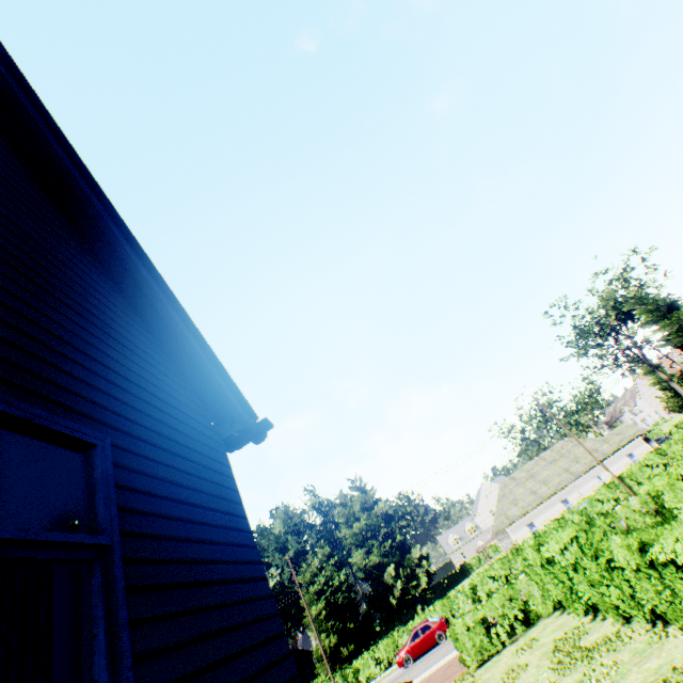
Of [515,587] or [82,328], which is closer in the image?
[82,328]

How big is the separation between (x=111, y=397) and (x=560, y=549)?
52.2ft

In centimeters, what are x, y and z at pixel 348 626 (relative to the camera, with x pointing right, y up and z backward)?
(89, -3678, -4400)

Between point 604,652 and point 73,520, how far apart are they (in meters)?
15.1

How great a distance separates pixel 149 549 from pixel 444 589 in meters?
79.3

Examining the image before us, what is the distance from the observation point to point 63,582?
12.3 ft

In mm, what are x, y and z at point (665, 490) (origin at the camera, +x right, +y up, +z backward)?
(17087, -7854, -18016)

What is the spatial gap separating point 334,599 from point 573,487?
33.7m

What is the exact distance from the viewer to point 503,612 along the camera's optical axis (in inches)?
667

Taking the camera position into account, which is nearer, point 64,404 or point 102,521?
point 102,521

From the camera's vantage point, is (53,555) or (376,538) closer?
(53,555)

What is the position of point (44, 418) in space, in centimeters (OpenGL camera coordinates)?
(-183, -48, -210)

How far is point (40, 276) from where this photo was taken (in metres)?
2.87

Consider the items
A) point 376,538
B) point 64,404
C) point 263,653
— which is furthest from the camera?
point 376,538

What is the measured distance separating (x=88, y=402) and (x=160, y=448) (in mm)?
805

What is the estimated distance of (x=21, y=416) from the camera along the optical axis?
1.97 m

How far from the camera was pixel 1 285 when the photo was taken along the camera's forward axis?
2404 mm

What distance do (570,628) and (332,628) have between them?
3710cm

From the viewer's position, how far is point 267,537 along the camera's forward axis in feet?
202

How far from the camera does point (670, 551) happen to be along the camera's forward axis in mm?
7961

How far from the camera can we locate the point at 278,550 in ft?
203

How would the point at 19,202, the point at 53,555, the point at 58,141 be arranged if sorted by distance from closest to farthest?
the point at 53,555
the point at 19,202
the point at 58,141

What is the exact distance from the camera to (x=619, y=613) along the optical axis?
37.7ft
